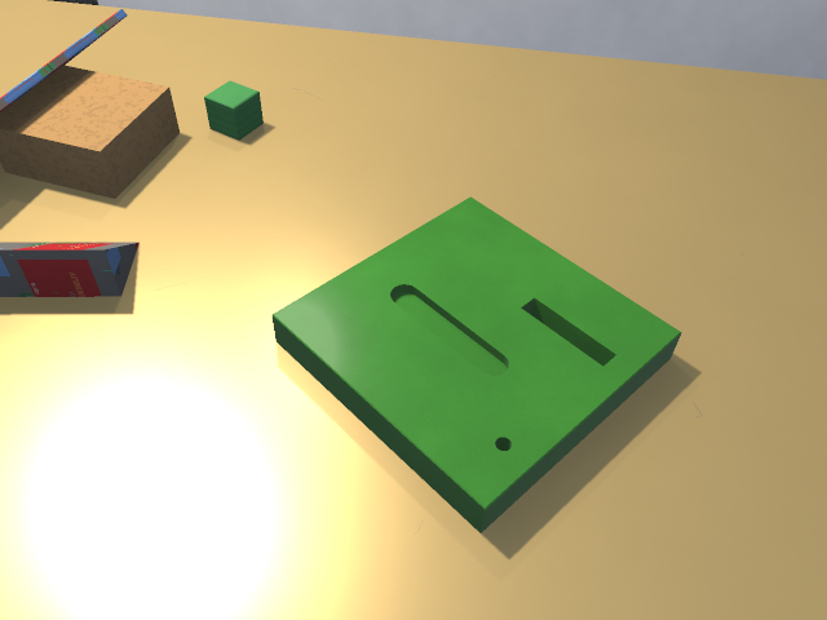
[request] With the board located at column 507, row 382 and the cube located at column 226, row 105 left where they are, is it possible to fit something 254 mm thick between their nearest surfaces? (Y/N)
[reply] N
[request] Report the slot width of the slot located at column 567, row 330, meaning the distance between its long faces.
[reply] 10 mm
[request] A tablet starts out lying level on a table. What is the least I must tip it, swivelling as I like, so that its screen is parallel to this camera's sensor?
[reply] 44°
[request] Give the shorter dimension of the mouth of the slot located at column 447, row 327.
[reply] 14 mm
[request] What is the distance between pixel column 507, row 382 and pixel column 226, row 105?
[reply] 253 mm
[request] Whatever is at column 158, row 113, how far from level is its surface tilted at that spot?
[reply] 90°
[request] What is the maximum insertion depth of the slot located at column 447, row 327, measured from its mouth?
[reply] 5 mm
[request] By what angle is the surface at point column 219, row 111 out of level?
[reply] 90°
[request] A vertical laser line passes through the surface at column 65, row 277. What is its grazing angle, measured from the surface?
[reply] 0°
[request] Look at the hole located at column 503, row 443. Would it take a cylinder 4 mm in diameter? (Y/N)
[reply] Y
